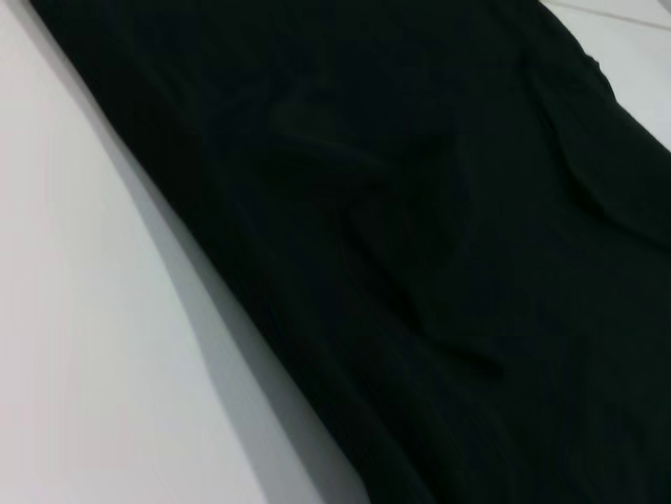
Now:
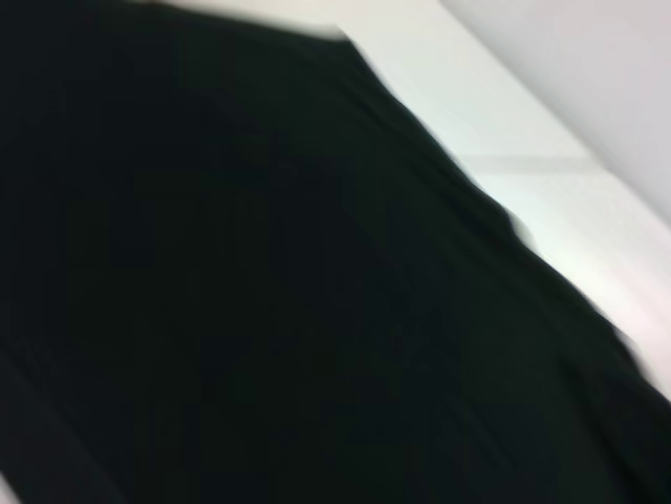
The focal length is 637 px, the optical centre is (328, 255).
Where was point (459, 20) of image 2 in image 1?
out of view
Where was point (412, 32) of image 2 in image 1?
out of view
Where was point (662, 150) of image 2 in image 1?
out of view
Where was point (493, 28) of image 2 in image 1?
out of view
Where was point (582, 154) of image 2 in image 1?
out of view
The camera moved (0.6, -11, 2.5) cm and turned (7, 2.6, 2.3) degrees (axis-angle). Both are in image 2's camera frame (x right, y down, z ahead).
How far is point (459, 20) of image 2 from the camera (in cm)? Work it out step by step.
Match in image 1: out of view, so can't triangulate
Depth ≈ 100.8 cm
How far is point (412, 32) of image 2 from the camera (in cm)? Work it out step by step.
Match in image 1: out of view, so can't triangulate
Depth ≈ 84.9 cm
